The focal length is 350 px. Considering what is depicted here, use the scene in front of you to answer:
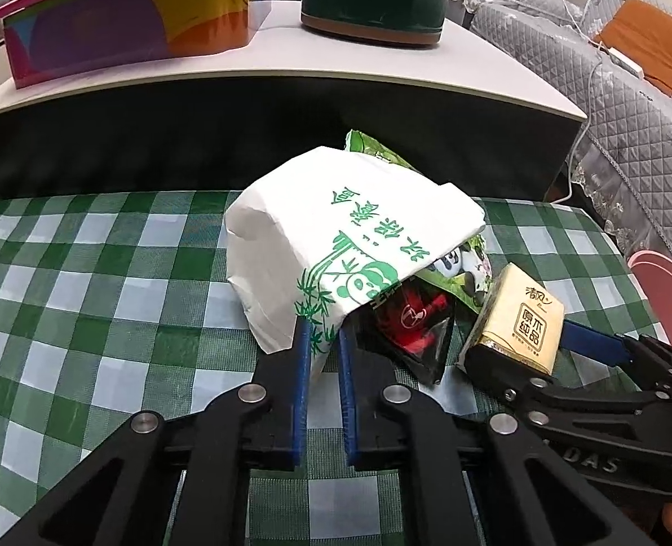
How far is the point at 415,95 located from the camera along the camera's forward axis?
209mm

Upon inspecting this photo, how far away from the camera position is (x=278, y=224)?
136 mm

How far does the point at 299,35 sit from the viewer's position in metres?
0.25

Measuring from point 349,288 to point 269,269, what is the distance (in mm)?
39

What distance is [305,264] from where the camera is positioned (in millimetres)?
128

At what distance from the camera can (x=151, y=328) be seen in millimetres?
182

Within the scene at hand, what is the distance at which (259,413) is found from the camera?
7.2 centimetres

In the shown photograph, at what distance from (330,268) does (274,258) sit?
0.088 feet

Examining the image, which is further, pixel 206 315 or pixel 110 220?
pixel 110 220

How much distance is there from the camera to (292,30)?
26.3 centimetres

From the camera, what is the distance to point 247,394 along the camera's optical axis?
0.08 m

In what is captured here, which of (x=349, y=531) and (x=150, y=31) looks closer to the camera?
(x=349, y=531)

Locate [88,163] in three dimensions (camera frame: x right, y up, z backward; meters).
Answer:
(-0.204, 0.085, -0.222)

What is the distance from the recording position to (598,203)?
69.2cm

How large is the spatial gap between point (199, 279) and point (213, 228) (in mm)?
44

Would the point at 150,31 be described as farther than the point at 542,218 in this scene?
No

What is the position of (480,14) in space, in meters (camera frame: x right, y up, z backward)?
(0.643, 1.093, -1.097)

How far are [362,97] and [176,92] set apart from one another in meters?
0.13

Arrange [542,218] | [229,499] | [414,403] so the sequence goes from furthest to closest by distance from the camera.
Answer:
[542,218] > [414,403] > [229,499]

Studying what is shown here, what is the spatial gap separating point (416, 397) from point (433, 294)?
11.9cm

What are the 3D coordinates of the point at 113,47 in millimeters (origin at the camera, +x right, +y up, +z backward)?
(-170, 167, -181)

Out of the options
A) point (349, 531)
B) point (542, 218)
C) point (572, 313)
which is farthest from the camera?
point (542, 218)

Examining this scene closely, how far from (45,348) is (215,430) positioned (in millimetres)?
183
